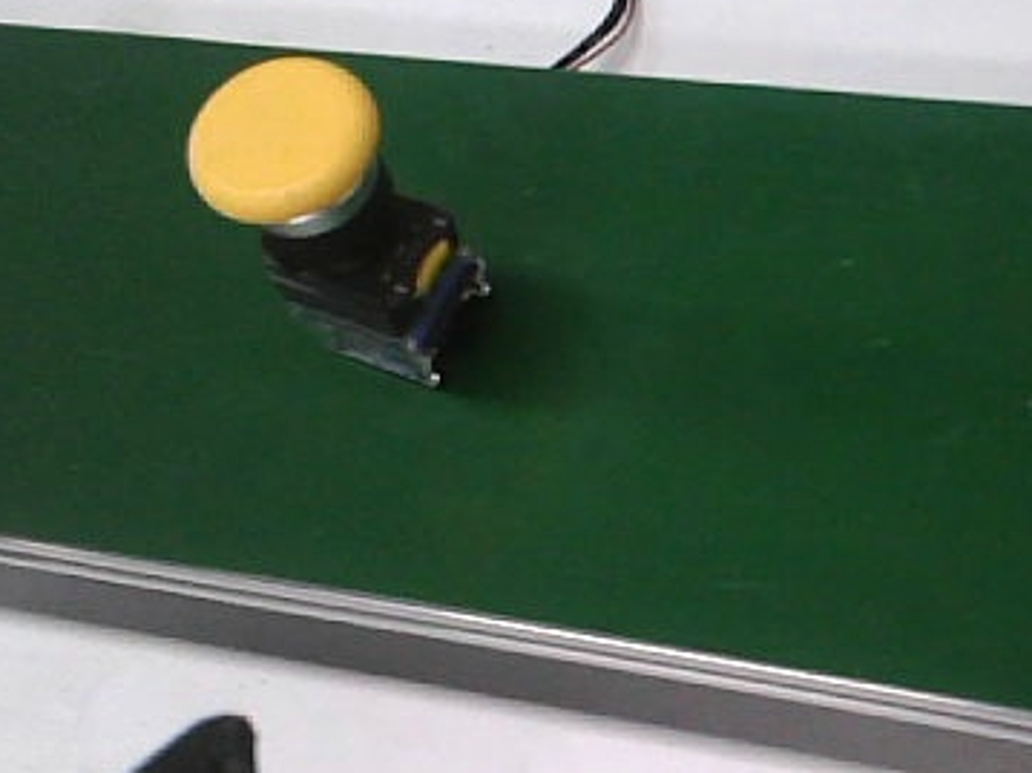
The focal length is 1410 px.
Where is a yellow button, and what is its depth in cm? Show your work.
Pixel: (283, 139)
Opposite edges: (188, 140), (378, 140)
Size in the image = 378 - 188 = 190 px
Physical size ≈ 3.5 cm
Depth = focal length × physical size / size in the image = 1410 × 3.5 / 190 = 26.0 cm
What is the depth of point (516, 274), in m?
0.34
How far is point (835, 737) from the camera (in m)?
0.32
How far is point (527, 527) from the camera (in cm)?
31.3
